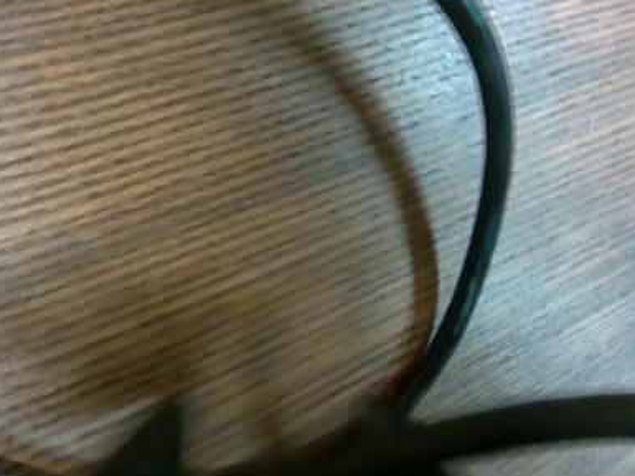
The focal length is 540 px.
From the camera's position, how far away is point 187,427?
0.350 feet

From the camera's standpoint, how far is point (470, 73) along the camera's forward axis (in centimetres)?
12.0

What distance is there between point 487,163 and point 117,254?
0.279 feet

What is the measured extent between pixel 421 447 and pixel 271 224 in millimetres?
50

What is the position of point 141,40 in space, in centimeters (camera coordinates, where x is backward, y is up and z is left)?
(-8.6, 3.3, 2.9)

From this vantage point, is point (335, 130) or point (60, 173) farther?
point (335, 130)

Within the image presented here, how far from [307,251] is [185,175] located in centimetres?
3.0

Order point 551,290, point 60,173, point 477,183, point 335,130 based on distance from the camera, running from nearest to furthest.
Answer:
point 60,173 → point 335,130 → point 477,183 → point 551,290

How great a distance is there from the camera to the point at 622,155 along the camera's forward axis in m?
0.151

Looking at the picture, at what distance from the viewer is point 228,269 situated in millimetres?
103

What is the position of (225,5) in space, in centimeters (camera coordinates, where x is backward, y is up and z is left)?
(-9.1, 4.0, 1.6)

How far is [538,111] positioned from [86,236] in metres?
0.107

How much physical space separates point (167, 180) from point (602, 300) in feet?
0.440

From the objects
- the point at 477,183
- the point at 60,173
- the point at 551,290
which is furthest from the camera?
the point at 551,290

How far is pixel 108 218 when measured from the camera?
90 mm

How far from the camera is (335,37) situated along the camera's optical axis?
10.3 centimetres

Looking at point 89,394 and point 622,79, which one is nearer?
point 89,394

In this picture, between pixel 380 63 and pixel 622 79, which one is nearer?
pixel 380 63

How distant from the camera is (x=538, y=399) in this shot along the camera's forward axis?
16.1 cm

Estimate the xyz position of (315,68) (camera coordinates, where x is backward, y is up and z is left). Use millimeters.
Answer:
(-102, 32, 0)

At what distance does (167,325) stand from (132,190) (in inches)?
1.04

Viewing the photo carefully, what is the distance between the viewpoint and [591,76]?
13.8 centimetres

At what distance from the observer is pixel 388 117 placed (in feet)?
0.368
